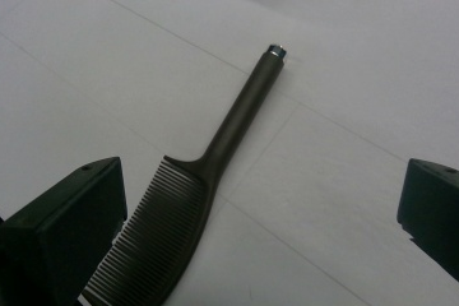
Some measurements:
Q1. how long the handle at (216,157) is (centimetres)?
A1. 11.3

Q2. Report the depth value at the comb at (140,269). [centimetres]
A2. 18.0

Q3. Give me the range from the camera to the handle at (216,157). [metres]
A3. 0.192

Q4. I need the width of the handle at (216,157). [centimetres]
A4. 1.7

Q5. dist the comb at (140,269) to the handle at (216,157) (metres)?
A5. 0.089

